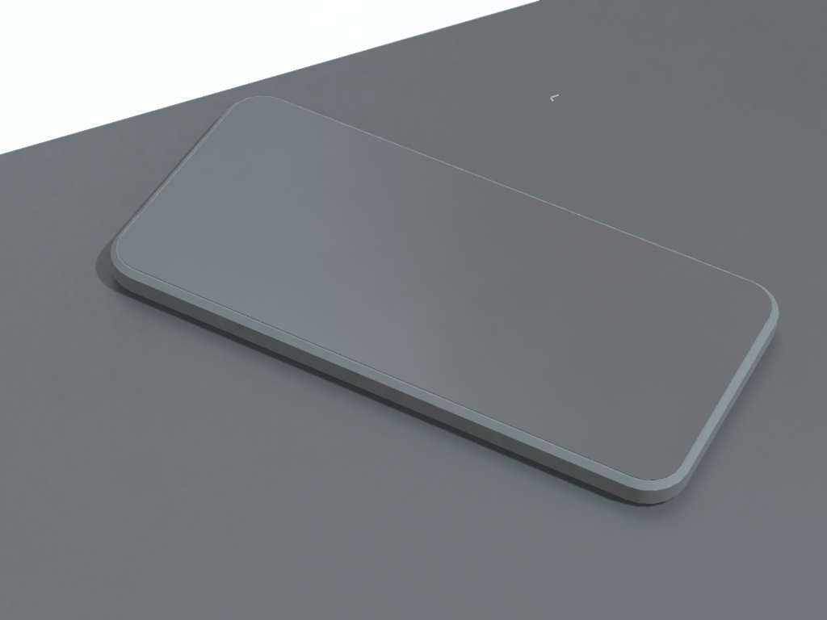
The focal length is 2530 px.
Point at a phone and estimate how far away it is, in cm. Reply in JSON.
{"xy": [451, 295], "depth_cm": 64.2}
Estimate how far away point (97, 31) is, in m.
1.154
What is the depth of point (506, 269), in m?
0.649
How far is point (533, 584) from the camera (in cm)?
59.1
